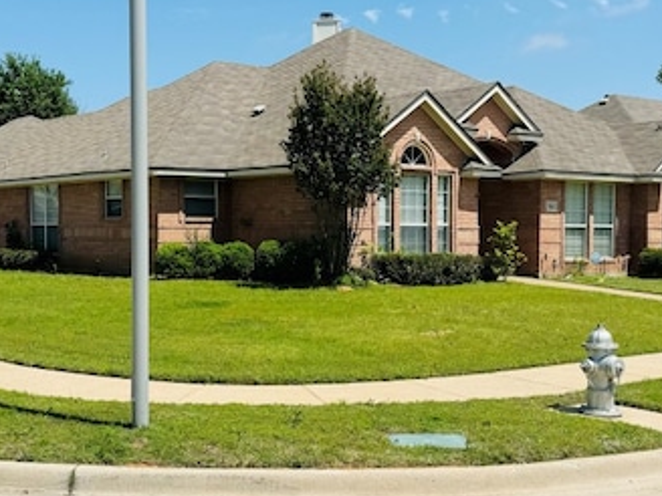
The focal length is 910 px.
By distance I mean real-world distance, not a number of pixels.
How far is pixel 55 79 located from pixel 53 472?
48.7m

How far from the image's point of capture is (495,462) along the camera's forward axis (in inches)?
280

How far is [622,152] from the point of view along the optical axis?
97.4 ft

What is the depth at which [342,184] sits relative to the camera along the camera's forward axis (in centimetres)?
2040

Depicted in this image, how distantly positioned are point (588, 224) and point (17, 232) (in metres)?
17.2

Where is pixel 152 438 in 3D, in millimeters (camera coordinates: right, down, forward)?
(-1437, 1533, 7254)

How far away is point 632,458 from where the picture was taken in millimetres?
7454

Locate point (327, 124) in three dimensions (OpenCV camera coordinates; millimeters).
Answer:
(-82, -2746, 20312)

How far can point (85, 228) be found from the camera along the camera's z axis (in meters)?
25.4

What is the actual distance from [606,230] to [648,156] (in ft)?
9.66

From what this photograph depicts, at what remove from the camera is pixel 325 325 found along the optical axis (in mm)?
14735

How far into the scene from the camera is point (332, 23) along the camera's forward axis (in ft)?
106

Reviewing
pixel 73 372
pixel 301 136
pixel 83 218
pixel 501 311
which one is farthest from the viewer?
pixel 83 218

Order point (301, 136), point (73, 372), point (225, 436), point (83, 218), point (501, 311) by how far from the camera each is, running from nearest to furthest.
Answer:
1. point (225, 436)
2. point (73, 372)
3. point (501, 311)
4. point (301, 136)
5. point (83, 218)

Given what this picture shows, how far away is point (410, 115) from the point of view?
75.9 ft

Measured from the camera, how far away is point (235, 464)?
6800 millimetres

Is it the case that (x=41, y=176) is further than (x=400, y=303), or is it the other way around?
(x=41, y=176)

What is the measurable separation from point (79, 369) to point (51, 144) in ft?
68.4

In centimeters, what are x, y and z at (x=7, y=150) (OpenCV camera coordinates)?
(-1153, -349, 3175)

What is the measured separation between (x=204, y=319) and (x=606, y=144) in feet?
61.4

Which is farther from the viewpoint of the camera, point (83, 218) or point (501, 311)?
point (83, 218)

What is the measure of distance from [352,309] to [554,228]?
11107 mm
